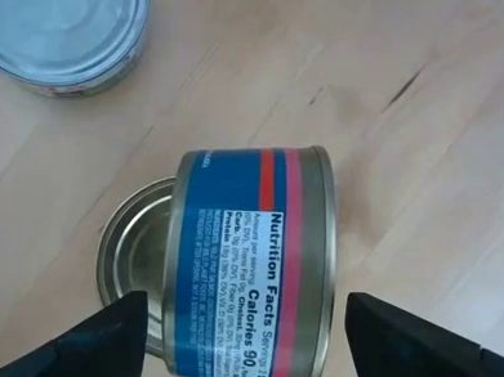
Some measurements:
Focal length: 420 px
To aim the arm at the tipped can at (252,269), jog it 0.4cm to the right and 1.1cm up.
The range from the camera to the tipped can at (252,269) is 10.6cm.
